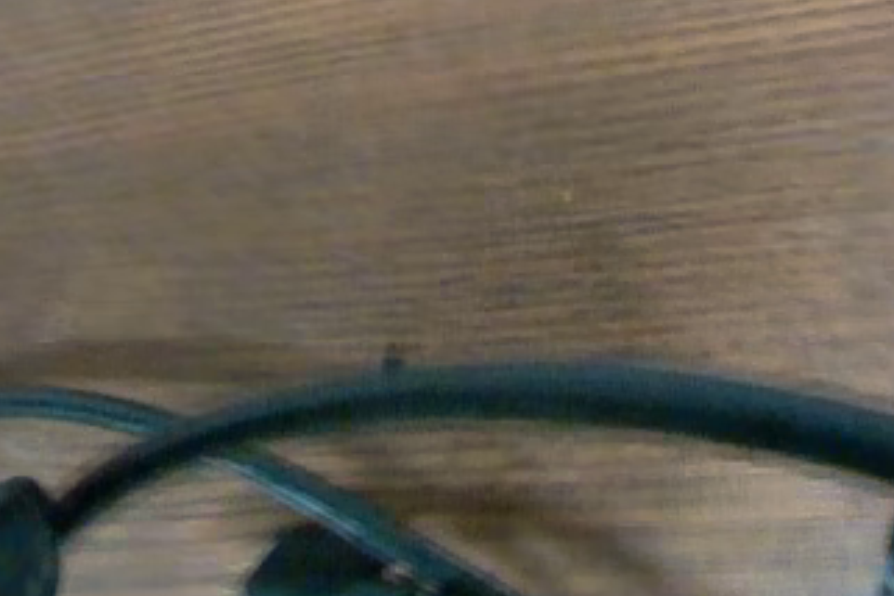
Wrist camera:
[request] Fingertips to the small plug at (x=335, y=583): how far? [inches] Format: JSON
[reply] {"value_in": 2.5}
